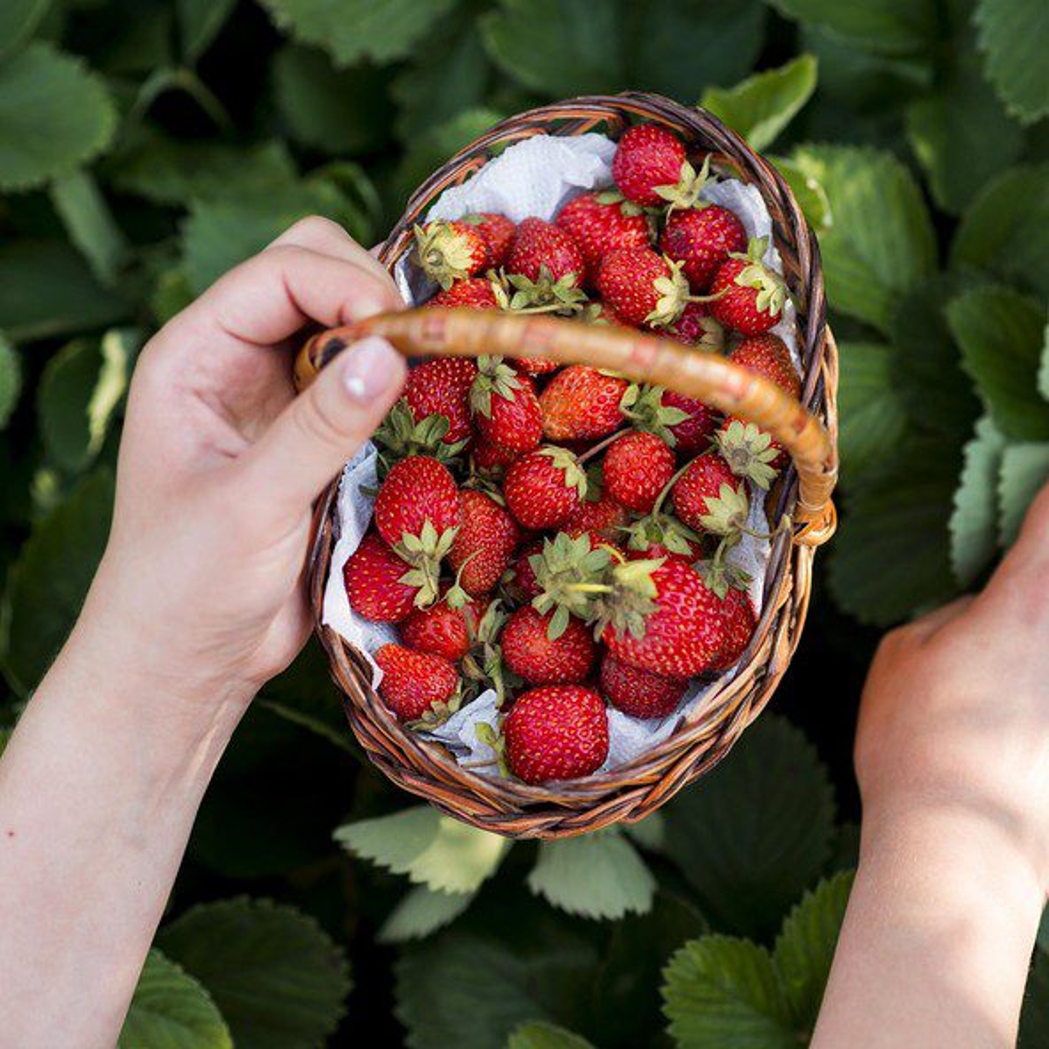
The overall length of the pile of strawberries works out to 20 centimeters.
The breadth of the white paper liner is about 12 centimeters.
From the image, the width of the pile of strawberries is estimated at 11 centimeters.
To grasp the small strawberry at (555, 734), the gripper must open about 3 centimeters.
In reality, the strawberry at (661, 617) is 4 centimeters wide.
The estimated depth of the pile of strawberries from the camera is 64 centimeters.
